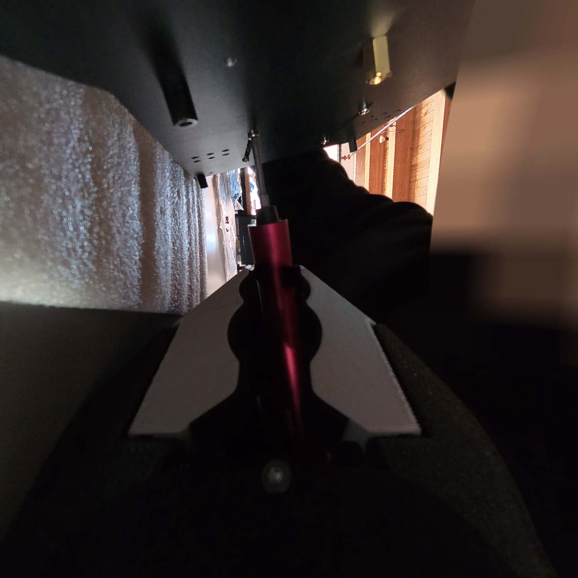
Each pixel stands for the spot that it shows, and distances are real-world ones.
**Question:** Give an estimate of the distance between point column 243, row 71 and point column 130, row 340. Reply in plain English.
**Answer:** Measured point to point, point column 243, row 71 and point column 130, row 340 are 3.6 inches apart.

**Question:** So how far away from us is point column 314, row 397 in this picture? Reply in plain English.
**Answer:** Point column 314, row 397 sits 2.8 inches from the camera.

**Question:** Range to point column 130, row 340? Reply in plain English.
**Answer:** Point column 130, row 340 is at a depth of 3.7 inches.

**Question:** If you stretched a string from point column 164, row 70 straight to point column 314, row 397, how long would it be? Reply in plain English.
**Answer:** From point column 164, row 70 to point column 314, row 397 it is 3.5 inches.

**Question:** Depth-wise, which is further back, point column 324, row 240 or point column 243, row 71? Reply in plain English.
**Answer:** When point column 324, row 240 and point column 243, row 71 are compared by camera distance, the farther is point column 324, row 240.

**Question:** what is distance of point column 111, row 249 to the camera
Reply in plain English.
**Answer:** The depth of point column 111, row 249 is 3.4 inches.

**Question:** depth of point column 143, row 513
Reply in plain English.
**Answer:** Point column 143, row 513 has a depth from the camera of 1.8 inches.

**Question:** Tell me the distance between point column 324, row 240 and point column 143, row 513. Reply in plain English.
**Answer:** The direct distance between point column 324, row 240 and point column 143, row 513 works out to 12.4 inches.

